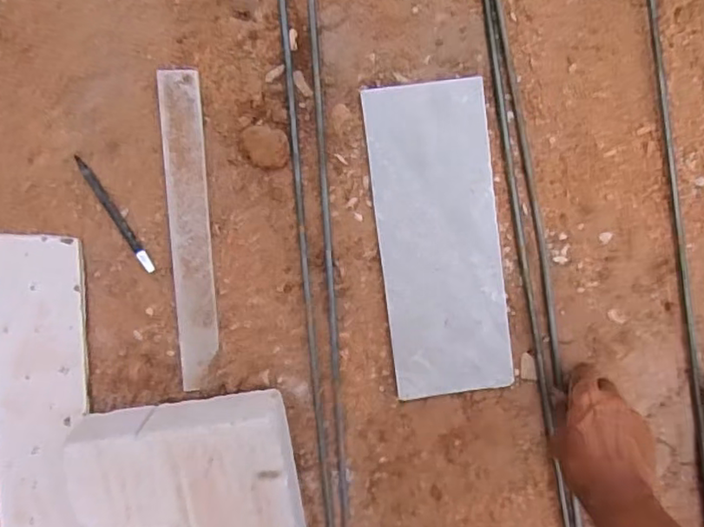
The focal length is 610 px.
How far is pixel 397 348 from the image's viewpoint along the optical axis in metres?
0.603

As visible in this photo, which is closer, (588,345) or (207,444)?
(207,444)

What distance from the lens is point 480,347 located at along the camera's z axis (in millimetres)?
604

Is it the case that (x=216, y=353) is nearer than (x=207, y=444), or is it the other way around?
(x=207, y=444)

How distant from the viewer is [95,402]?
0.618 metres

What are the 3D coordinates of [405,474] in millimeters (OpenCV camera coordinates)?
(56, 219, 630)

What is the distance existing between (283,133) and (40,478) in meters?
0.434

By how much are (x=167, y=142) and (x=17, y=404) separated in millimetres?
307

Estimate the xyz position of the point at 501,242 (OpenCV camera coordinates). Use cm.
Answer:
(14.8, -2.1, 60.1)

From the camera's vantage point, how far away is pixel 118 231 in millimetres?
594

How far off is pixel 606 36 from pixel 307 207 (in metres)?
0.332

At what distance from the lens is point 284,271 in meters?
0.611

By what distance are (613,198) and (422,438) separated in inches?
12.07

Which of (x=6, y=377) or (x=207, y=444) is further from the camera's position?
(x=6, y=377)

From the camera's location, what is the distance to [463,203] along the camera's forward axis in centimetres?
59.1

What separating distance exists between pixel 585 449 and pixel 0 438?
1.876ft

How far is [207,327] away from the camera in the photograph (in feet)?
1.988

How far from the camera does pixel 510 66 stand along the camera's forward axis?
1.912 ft

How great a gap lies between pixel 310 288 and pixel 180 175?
165 millimetres

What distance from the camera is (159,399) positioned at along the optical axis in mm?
615

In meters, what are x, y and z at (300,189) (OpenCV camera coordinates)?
(-0.050, -0.072, 0.592)
